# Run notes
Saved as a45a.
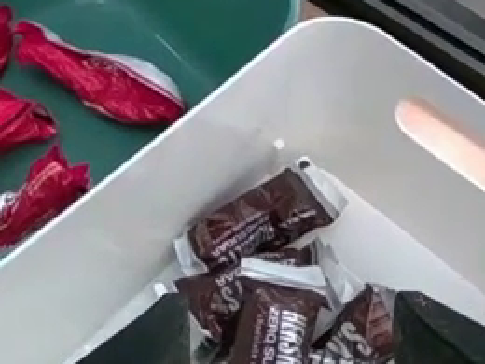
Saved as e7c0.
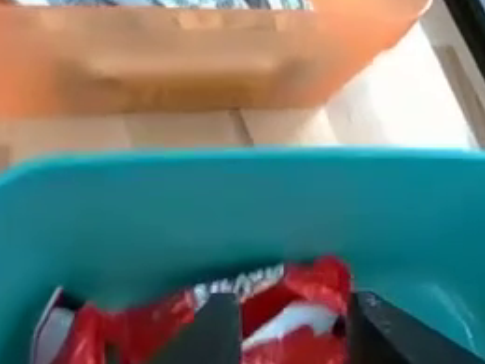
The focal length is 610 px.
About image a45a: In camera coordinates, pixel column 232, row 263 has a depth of 23 cm.
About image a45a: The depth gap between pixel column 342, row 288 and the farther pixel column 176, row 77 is 6 cm.
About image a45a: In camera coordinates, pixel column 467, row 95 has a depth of 21 cm.
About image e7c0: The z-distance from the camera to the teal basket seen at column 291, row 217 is 18 cm.
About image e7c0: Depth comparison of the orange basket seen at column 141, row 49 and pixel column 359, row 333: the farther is the orange basket seen at column 141, row 49.
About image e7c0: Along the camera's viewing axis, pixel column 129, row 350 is 19 cm out.
